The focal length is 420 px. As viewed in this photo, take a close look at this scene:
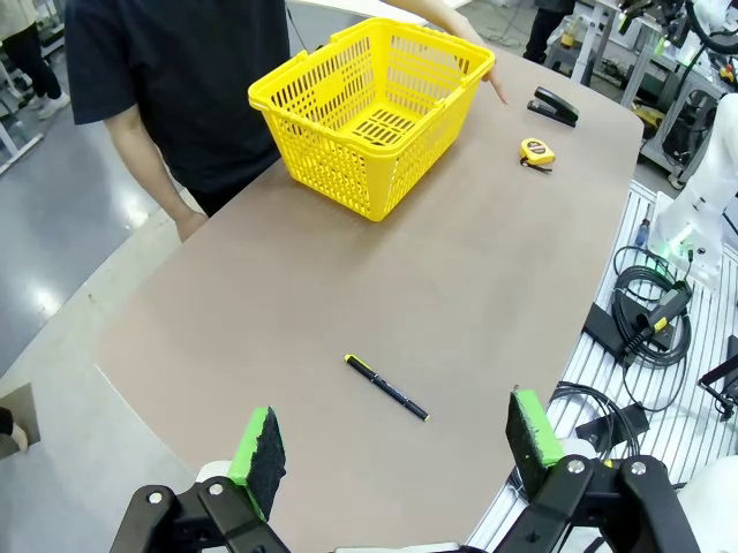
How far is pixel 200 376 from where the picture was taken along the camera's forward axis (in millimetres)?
530

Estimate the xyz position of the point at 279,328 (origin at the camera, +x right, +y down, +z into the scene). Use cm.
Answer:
(-12.1, 6.8, 56.8)

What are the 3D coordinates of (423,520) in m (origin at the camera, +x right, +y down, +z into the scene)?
(0.068, 0.286, 0.438)

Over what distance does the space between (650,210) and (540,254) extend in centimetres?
53.1

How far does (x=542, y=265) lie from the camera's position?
0.626 m

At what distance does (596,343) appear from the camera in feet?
2.317

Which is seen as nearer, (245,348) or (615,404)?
(245,348)

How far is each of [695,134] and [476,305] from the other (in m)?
2.638

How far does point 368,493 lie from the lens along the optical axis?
1.494 ft

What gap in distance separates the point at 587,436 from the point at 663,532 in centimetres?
66.5

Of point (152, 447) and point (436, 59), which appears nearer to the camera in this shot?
point (436, 59)

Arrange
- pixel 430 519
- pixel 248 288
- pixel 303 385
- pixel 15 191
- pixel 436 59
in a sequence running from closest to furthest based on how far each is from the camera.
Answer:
pixel 430 519
pixel 303 385
pixel 248 288
pixel 436 59
pixel 15 191

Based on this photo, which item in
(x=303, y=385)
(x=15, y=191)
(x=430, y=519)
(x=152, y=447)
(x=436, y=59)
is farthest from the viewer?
(x=15, y=191)

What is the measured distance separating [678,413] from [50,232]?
8.792 ft

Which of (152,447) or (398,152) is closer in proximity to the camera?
(398,152)

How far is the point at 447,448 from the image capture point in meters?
0.485

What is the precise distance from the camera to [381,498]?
453mm

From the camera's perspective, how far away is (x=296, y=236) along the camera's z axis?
650mm

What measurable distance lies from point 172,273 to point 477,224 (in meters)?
0.500

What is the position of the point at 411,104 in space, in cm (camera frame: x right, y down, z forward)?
(8.8, -35.1, 78.2)

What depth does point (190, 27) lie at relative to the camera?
21.21 inches

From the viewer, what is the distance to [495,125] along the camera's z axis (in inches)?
31.74

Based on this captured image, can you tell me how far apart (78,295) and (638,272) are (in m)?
2.066
